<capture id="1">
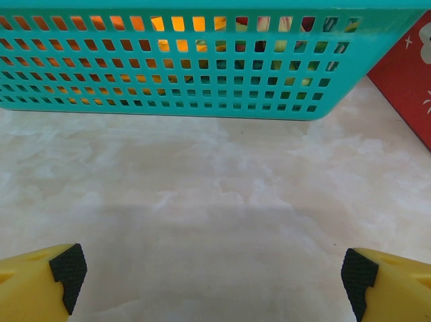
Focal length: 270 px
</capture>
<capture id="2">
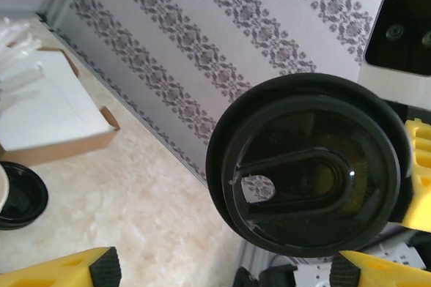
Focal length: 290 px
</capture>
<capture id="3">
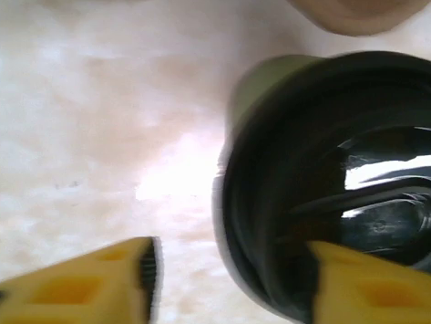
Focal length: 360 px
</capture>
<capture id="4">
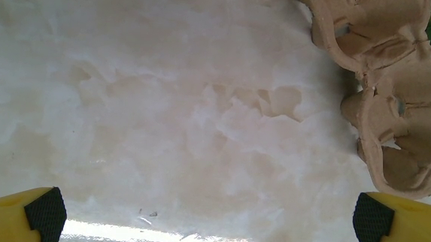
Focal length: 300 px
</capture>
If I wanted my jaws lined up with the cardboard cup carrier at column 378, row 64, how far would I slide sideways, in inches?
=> right 4.7
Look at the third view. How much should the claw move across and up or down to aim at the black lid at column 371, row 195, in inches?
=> right 1.4; up 0.6
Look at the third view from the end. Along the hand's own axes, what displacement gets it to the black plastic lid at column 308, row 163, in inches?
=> right 1.4; up 0.7; forward 1.6
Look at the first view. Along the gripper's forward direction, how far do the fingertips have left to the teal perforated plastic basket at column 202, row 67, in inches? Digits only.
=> 4.0
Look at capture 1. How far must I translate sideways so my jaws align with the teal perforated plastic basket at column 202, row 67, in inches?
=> left 0.3
